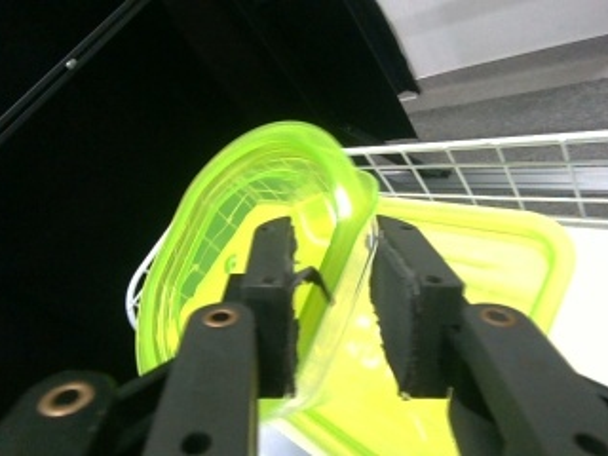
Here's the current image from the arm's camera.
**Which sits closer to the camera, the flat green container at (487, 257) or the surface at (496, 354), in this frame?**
surface at (496, 354)

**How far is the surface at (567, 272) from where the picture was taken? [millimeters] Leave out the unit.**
134

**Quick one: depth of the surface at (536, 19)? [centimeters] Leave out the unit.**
145.8

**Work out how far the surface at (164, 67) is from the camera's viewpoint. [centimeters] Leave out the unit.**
115.4

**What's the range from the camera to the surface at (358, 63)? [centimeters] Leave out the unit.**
107.3

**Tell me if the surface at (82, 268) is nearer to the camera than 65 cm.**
no

